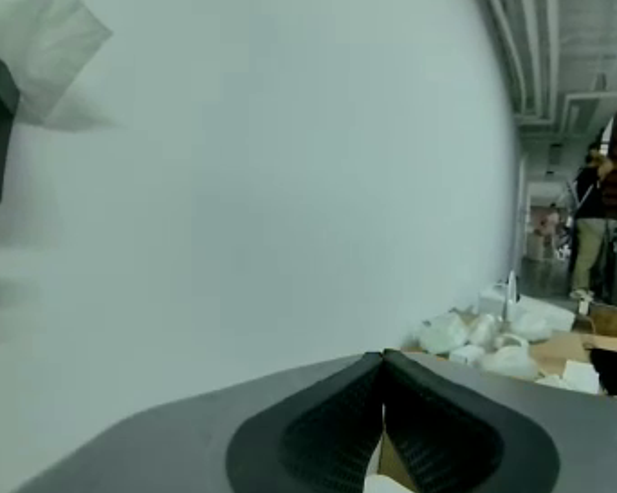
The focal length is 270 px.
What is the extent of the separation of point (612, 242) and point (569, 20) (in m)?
2.403

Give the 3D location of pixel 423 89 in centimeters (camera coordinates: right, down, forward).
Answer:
(33.3, -48.0, 69.6)

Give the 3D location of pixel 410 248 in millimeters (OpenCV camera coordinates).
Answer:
(287, 9, 739)

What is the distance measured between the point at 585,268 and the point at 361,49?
3568mm

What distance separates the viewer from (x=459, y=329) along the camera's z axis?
69.9cm

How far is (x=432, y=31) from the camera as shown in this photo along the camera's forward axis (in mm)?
704

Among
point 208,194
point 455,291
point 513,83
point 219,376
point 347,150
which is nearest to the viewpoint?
point 208,194

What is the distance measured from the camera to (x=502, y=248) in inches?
87.52

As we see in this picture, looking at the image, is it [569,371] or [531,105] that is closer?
[569,371]

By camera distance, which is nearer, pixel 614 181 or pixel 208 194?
pixel 208 194

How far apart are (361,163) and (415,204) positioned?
0.943 feet

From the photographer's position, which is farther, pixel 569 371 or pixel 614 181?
pixel 614 181

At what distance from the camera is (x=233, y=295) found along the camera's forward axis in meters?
0.382

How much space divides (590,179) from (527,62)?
5.720 ft

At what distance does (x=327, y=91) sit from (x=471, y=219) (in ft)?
3.708

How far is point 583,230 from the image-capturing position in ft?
7.032

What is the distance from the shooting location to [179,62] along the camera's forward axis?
0.276 metres

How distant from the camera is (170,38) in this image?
0.261 metres

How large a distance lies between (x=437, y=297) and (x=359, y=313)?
0.515 meters

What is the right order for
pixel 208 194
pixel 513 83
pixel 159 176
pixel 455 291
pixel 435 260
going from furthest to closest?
pixel 513 83 → pixel 455 291 → pixel 435 260 → pixel 208 194 → pixel 159 176

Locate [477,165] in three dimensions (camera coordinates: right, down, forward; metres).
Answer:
(0.889, -0.430, 1.227)

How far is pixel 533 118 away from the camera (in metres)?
2.441

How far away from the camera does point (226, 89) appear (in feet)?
1.063
